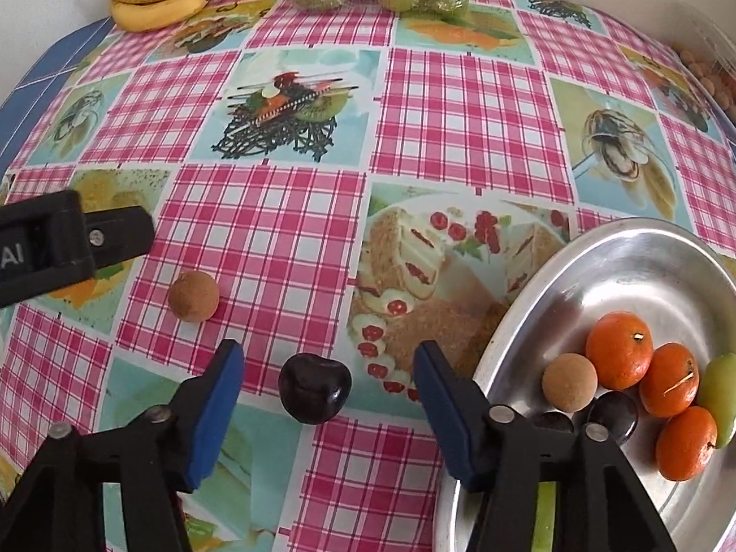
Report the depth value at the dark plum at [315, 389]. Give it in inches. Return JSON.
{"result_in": 5.0}
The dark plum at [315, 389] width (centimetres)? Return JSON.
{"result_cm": 2.8}
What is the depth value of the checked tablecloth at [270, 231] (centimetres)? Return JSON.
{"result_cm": 18.0}
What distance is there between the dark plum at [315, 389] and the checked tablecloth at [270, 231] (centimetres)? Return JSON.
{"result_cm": 8.7}
